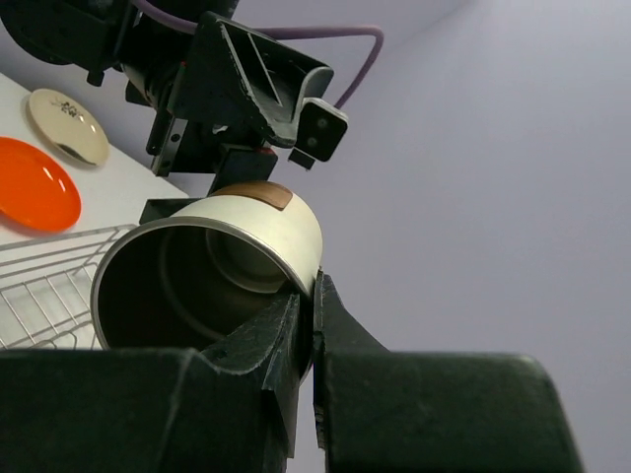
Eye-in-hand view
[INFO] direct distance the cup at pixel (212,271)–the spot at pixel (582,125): 27.5 in.
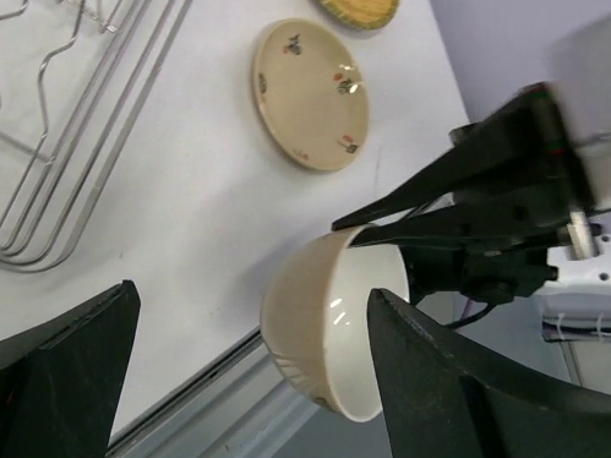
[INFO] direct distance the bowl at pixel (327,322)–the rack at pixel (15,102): 9.8 in.
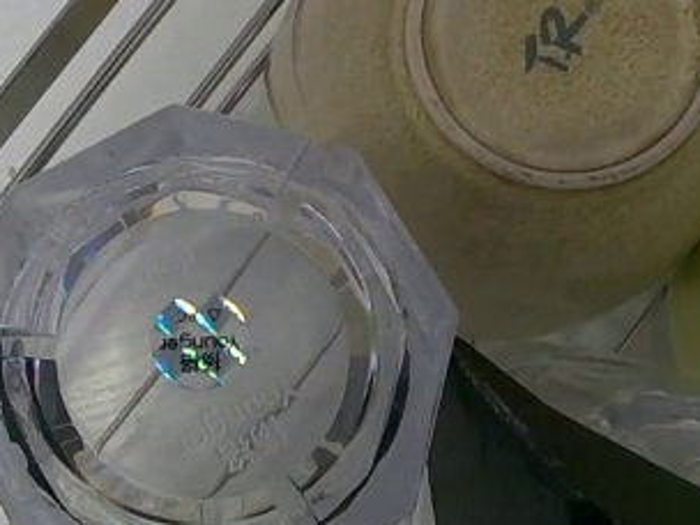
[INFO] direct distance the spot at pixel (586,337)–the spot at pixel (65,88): 6.4 in.
